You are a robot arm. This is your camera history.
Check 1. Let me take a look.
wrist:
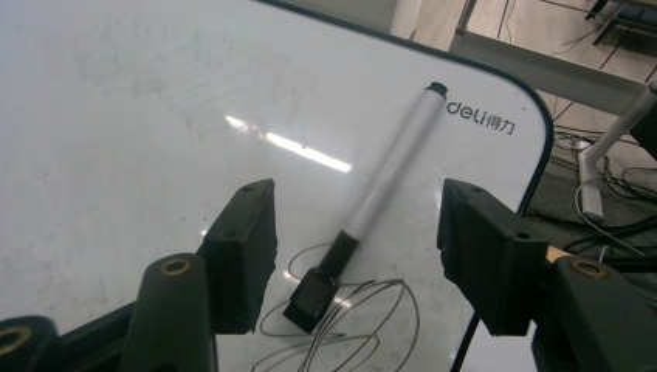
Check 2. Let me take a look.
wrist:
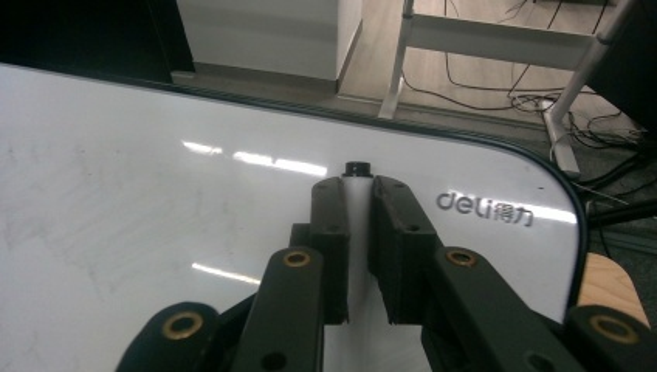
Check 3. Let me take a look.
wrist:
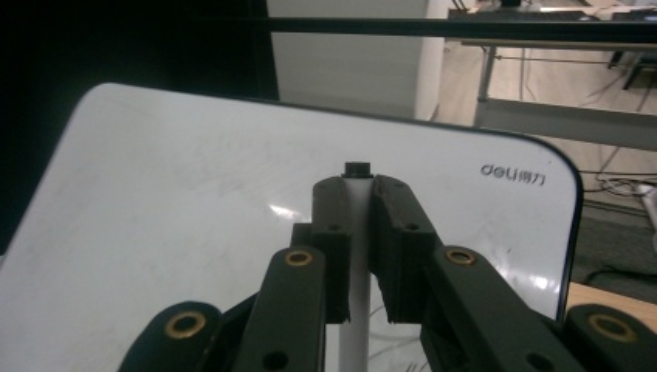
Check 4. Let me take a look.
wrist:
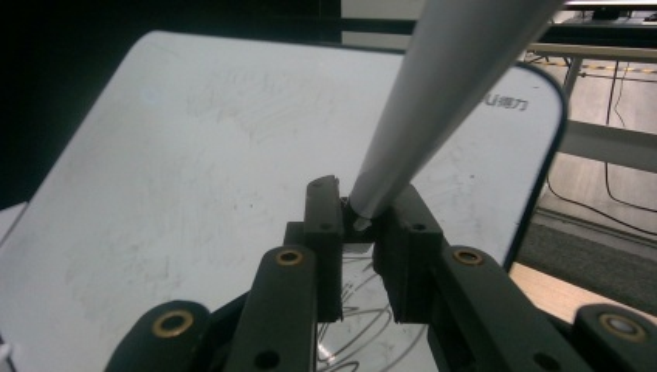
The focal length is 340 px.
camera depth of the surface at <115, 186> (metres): 0.271
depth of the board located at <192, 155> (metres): 0.240
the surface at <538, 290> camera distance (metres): 0.342
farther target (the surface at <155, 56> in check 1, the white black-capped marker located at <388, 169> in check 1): surface at <155, 56> in check 1
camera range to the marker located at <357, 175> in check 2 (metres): 0.104
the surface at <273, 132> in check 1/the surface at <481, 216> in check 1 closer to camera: surface at <481, 216> in check 1
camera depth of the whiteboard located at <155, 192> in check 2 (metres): 0.123
